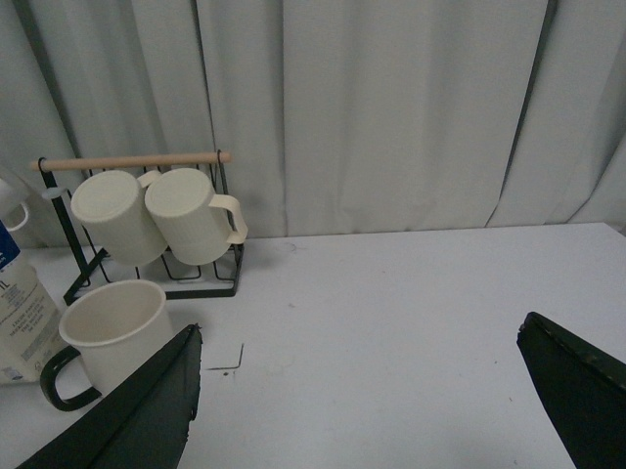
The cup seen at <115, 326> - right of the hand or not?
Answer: no
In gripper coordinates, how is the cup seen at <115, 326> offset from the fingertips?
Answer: left by 0.221 m; down by 0.221 m; forward by 0.237 m
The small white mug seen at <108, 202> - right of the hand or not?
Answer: no
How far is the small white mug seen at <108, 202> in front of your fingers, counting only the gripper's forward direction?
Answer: approx. 0.312 m
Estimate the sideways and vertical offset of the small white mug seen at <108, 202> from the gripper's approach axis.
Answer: left by 0.235 m; down by 0.109 m
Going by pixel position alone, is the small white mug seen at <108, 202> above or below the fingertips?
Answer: above
